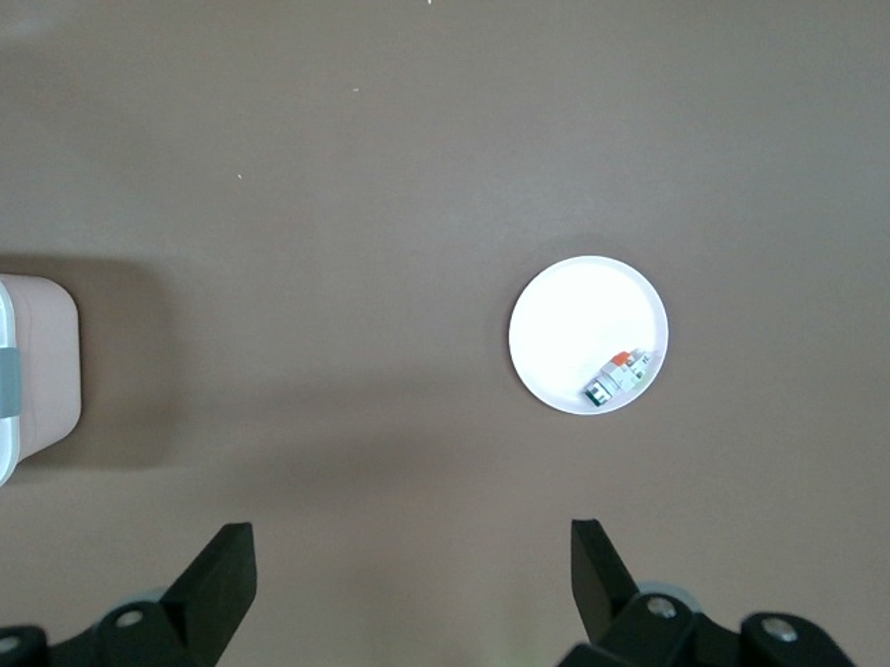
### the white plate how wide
186 mm

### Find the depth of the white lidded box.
544 mm

